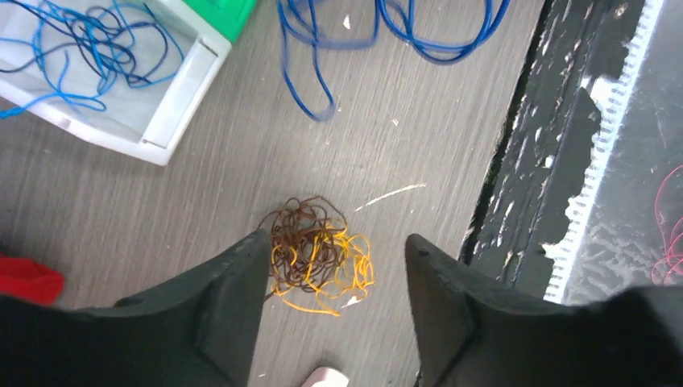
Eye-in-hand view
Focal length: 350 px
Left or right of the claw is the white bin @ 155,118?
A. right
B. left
B
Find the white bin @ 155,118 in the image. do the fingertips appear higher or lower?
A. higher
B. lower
B
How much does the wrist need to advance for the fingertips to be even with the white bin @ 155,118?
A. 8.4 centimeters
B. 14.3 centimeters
B
